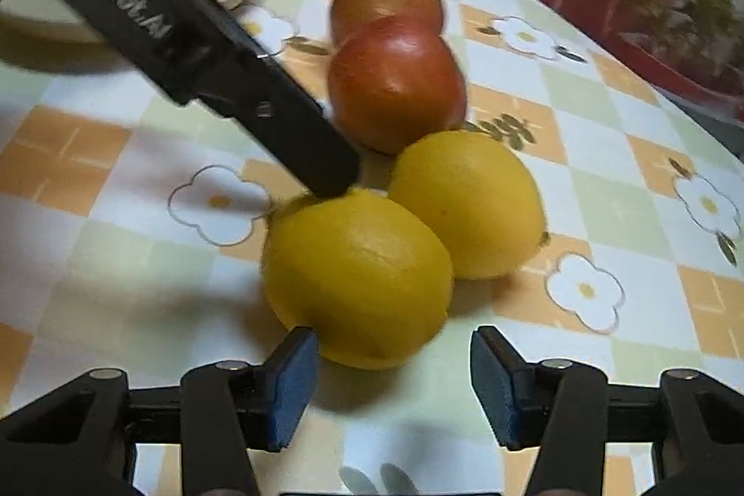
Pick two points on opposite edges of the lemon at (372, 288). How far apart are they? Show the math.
Actual size ~ 6.0 cm
Edge pixels: (276, 213), (433, 336)
Apparent size = sqrt((433 - 276)**2 + (336 - 213)**2) = 199 px
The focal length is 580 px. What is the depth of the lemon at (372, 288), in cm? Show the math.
Depth = focal length * actual size / apparent size = 580 * 6.0 / 199 = 17.5 cm
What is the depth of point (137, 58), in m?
0.107
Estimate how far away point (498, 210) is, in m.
0.200
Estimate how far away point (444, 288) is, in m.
0.169
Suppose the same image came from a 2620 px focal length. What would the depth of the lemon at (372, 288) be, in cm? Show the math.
Depth = focal length * actual size / apparent size = 2620 * 6.0 / 199 = 79.0 cm
